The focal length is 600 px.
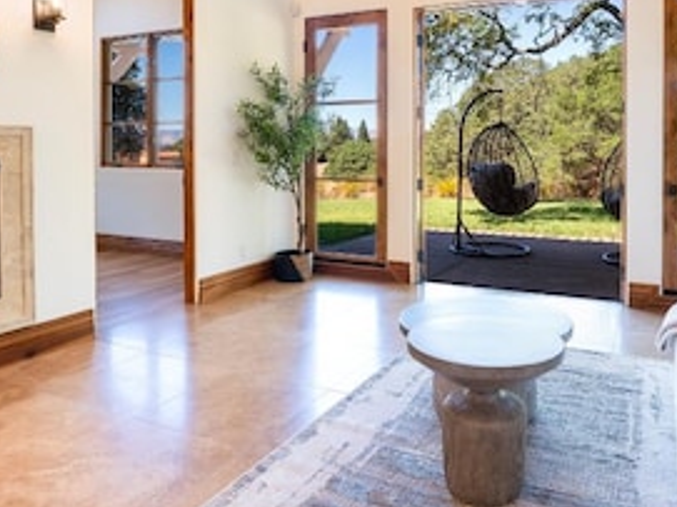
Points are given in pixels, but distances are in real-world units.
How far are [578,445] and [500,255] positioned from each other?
4.33 m

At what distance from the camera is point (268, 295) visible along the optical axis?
205 inches

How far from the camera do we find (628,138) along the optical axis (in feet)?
13.9

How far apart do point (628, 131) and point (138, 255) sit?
5.24 meters

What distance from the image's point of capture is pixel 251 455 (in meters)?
2.66

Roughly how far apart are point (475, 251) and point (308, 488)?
5.01 m

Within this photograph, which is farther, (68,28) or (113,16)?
(113,16)

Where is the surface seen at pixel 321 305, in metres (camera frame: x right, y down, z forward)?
(-0.09, 0.35, 4.84)

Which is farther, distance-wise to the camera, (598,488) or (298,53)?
(298,53)

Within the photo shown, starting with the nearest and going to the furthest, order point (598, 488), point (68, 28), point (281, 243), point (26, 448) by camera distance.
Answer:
point (598, 488) < point (26, 448) < point (68, 28) < point (281, 243)

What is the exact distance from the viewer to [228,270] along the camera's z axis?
17.7 ft

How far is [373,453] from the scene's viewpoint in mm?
2573

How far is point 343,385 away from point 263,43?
3.42m

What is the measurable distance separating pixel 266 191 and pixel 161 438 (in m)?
3.17

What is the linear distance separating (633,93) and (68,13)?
3955 millimetres

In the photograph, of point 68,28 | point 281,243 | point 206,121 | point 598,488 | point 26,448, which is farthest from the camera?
point 281,243

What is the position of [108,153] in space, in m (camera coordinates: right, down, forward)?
(-2.60, -1.23, 7.25)

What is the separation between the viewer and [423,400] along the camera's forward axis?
9.84 ft

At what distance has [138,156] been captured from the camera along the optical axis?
23.2ft

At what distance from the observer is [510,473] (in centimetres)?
215

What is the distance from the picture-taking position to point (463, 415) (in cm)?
215

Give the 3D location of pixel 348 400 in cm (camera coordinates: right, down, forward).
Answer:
(8, 67, 308)

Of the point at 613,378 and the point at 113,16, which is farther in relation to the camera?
the point at 113,16
